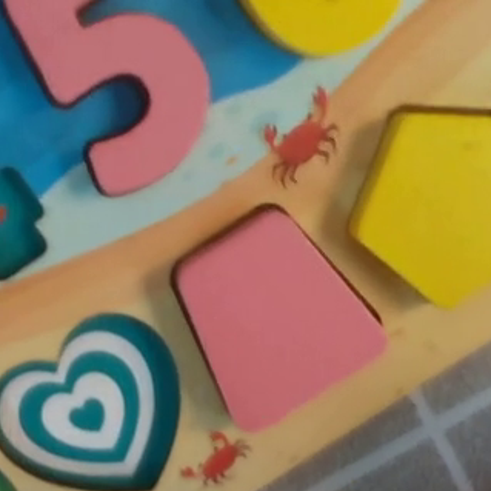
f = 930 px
Spin the picture half a turn in its own plane. Which side of the teal heart located at [88, 419] is the pink square located at [283, 327] on then, right or left?
left
To guide a person at the camera from the teal heart located at [88, 419] to the pink square located at [283, 327], do I say go left or right?
right
Left or right: which direction should I push the yellow pentagon located at [450, 208] to close its gap with the photo's centre line?
left
